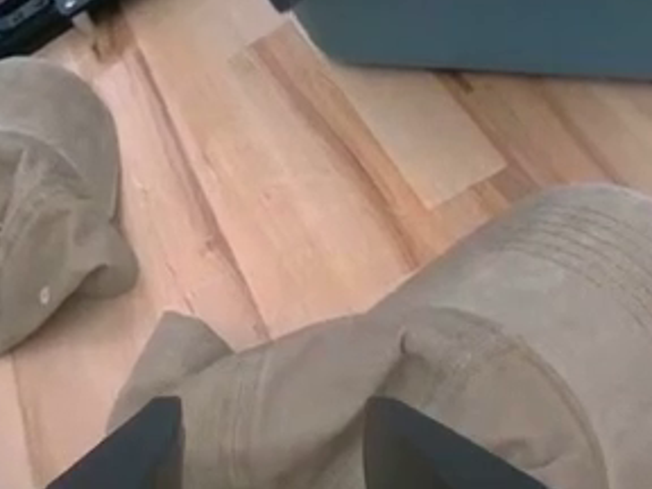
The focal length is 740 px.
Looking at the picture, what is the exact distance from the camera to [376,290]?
0.343 meters

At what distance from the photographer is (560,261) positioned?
27.6cm

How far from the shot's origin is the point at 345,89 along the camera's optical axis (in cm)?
42.0

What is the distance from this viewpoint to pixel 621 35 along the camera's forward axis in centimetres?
31.7

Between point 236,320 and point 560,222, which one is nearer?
point 560,222

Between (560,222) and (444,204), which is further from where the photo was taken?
(444,204)

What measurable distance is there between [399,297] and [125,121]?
0.795ft

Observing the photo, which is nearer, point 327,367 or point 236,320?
point 327,367

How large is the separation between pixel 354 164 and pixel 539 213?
0.385 ft

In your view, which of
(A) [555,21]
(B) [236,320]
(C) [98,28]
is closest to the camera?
(A) [555,21]

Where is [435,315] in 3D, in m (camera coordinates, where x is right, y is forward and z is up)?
(0.038, 0.270, -0.026)

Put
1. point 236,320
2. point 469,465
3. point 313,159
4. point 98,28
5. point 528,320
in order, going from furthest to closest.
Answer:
point 98,28 → point 313,159 → point 236,320 → point 528,320 → point 469,465

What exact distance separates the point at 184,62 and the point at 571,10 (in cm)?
25.2

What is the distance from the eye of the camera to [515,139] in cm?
36.8

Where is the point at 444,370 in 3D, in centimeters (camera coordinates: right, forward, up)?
(3.8, 25.0, -4.2)

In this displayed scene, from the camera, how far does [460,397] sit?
0.244m

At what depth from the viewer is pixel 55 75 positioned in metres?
0.454

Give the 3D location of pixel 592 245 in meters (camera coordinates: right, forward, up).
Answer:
(0.092, 0.276, -0.001)

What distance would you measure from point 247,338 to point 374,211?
8.8 cm

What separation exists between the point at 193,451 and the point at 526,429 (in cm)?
11.9

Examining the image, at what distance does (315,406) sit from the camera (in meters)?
0.267

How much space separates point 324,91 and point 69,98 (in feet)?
0.521

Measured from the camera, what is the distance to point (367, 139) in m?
0.395
